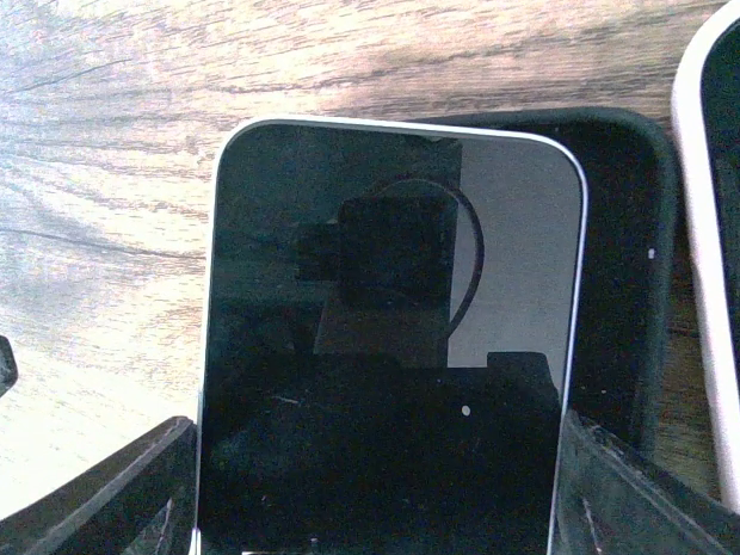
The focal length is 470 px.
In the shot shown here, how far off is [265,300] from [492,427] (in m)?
0.050

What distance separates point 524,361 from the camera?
3.53 inches

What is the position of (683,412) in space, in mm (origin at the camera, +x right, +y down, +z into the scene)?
(62, 27, 91)

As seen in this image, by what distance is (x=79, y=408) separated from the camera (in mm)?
192

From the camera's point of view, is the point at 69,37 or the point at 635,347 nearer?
the point at 635,347

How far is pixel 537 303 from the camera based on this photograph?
0.295 ft

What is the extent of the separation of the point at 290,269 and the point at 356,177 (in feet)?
0.072

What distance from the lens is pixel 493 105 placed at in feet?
0.336

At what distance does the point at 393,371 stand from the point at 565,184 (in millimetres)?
49

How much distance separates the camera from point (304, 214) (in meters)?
0.090

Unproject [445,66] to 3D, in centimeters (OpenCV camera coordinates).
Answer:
(1.7, -4.8, 10.6)

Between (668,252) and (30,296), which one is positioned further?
(30,296)

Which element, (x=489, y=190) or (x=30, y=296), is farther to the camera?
(x=30, y=296)

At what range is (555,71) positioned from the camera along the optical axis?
9.6 centimetres

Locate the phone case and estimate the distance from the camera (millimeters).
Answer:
(623, 232), 89 millimeters

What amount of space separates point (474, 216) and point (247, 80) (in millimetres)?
83

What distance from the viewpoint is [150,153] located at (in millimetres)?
156

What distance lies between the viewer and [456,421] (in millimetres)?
89
